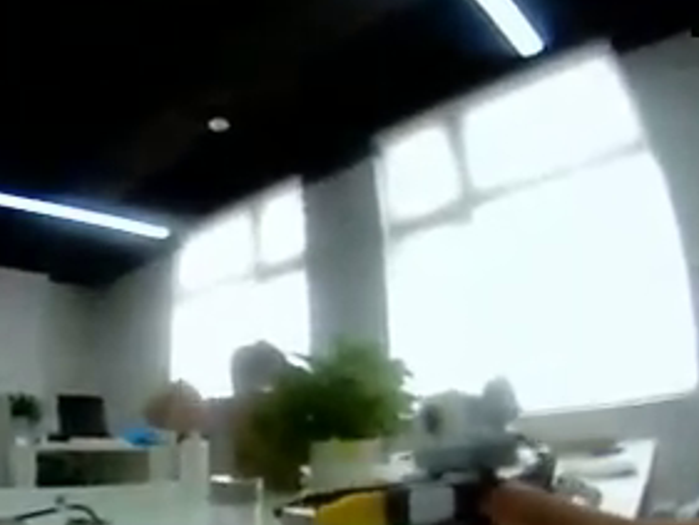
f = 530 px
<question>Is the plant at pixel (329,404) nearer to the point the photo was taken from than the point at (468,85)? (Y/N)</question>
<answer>Y</answer>
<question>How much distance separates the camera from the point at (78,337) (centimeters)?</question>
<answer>Around 503.8 centimeters.</answer>
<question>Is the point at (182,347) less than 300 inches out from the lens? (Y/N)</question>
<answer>Y</answer>
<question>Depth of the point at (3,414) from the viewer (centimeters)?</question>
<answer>Roughly 129.5 centimeters from the viewpoint.</answer>
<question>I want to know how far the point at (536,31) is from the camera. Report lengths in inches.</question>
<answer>About 90.2 inches.</answer>
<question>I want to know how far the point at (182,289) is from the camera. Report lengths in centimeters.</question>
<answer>Depth: 464.8 centimeters.</answer>
